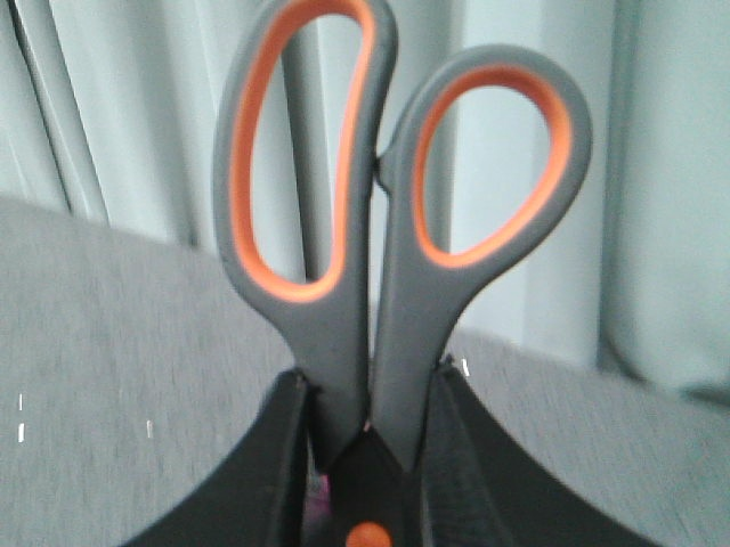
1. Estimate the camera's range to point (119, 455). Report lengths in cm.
Around 37.3 centimetres
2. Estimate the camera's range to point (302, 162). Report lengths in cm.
Around 53.9 centimetres
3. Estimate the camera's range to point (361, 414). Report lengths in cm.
Around 12.0 centimetres
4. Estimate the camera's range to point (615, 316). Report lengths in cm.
Around 48.1 centimetres
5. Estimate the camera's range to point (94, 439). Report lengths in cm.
Around 38.4 centimetres
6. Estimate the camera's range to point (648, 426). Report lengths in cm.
Around 40.8 centimetres
